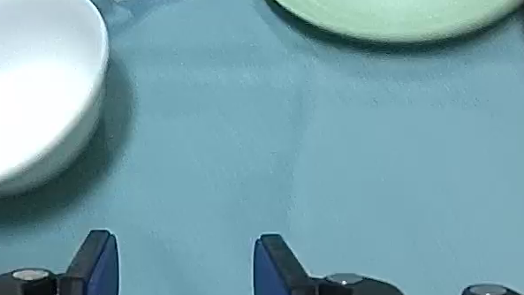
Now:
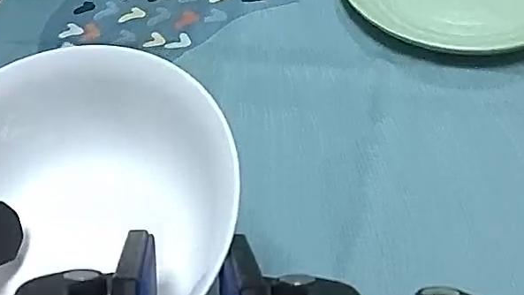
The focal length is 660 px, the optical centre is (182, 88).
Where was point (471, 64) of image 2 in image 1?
[408, 52]
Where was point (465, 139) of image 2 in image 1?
[404, 144]
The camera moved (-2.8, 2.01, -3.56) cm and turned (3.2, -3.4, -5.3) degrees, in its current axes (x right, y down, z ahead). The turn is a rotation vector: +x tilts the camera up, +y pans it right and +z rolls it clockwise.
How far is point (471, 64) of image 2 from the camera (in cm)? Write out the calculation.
Match in image 1: (408, 52)
Lens distortion: too large to triangulate
Estimated depth ≈ 29.4 cm
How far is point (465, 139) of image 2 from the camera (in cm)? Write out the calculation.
Match in image 1: (404, 144)
Lens distortion: too large to triangulate
Estimated depth ≈ 26.8 cm
